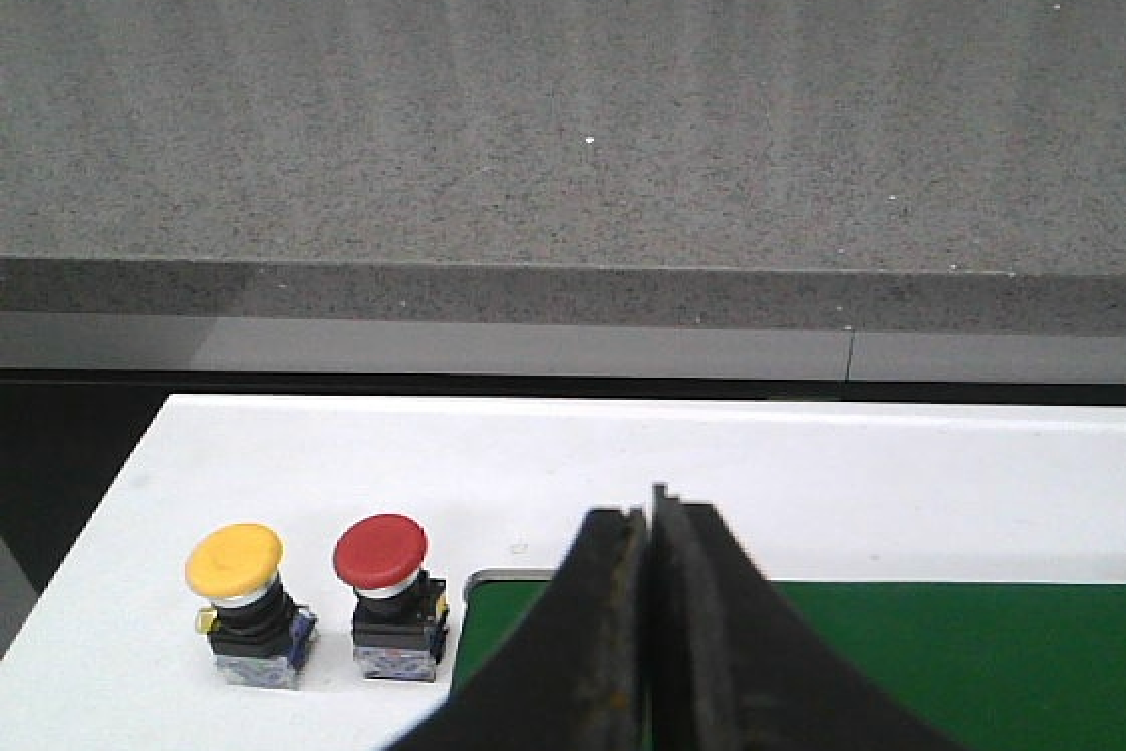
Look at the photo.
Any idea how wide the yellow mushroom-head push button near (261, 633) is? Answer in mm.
38 mm, roughly.

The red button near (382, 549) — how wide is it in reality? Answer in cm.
That'd be about 3.7 cm.

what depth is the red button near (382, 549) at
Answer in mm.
Close to 416 mm.

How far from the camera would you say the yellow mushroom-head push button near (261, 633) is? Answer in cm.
Estimated at 42.9 cm.

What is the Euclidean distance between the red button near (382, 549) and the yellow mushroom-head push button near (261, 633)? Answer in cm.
Estimated: 6.9 cm.

